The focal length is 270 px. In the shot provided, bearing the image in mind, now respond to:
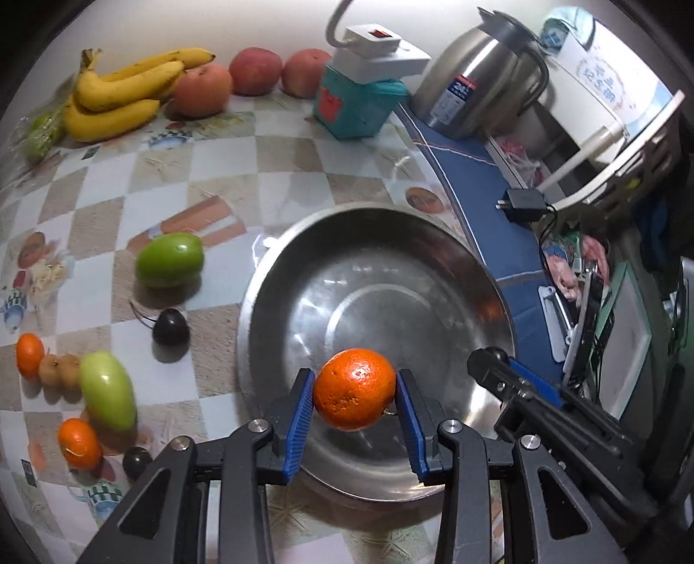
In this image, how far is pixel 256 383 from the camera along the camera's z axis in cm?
13.9

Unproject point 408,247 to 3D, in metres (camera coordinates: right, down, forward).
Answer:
(0.052, -0.053, 0.234)

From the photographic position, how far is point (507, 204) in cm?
33.3

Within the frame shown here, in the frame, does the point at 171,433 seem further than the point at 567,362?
No

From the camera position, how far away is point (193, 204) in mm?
185

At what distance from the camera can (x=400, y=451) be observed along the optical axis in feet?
0.595

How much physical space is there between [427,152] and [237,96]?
0.907 ft

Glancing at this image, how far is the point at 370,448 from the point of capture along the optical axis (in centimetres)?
17.5

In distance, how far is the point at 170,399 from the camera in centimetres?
14.0

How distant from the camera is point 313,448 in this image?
15.4 cm

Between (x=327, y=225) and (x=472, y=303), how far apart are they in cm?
15.5

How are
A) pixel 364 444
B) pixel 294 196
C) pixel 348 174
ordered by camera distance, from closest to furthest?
pixel 364 444 < pixel 294 196 < pixel 348 174

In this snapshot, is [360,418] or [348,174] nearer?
[360,418]

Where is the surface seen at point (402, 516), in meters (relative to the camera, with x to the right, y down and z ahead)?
(0.041, 0.169, 0.162)

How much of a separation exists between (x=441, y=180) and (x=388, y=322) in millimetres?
221

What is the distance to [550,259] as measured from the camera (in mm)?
343

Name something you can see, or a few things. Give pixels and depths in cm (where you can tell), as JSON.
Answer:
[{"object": "teal box", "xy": [354, 104], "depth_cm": 22.2}, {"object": "steel bowl", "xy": [278, 278], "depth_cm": 16.9}, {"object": "white power strip", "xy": [382, 46]}, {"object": "pale green elongated fruit", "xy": [107, 389]}, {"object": "steel kettle", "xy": [482, 83]}, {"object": "checked tablecloth", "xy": [286, 191], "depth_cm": 21.8}]

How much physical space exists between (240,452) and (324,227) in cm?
16.1
